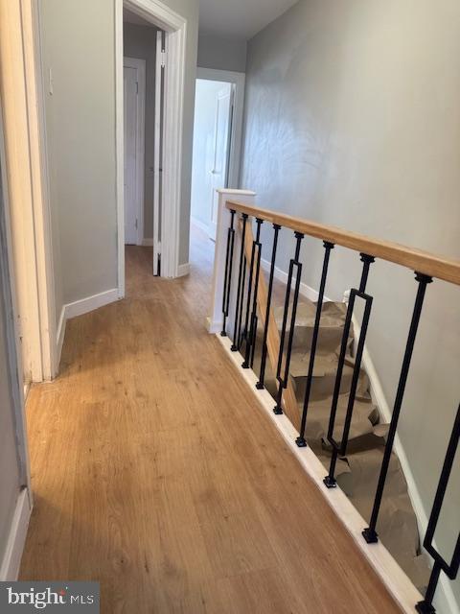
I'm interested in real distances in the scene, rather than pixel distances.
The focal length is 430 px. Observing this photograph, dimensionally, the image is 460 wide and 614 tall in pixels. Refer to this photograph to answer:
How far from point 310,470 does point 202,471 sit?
1.28 feet

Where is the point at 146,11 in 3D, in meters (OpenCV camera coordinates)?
(-0.60, -2.12, 3.09)

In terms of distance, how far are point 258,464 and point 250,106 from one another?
4.45 metres

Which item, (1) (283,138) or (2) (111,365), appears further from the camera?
(1) (283,138)

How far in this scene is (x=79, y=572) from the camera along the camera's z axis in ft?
3.66

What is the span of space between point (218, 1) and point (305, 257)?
2.49m

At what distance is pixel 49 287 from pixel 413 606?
71.6 inches

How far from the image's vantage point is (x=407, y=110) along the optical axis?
8.00 ft

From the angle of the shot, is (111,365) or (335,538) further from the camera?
(111,365)

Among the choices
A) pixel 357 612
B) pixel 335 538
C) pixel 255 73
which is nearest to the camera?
pixel 357 612

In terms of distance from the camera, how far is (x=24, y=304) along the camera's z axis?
6.36 feet

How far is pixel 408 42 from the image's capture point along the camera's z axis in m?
2.43

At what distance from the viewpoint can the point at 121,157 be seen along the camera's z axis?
309 centimetres

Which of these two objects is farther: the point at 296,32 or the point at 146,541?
the point at 296,32

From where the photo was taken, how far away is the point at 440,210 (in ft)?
7.21

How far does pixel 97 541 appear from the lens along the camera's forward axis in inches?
47.6

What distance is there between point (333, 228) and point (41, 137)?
1.34 metres

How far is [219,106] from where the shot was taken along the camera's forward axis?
5.74 meters

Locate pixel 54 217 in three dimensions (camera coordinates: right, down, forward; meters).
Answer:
(-0.95, -0.48, 2.31)

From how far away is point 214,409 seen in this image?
193 cm

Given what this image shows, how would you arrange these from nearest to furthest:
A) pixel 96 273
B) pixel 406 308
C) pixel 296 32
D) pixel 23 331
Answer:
pixel 23 331
pixel 406 308
pixel 96 273
pixel 296 32

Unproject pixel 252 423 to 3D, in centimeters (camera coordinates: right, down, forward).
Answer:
(10, 50, 184)

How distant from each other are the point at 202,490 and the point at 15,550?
0.57 m
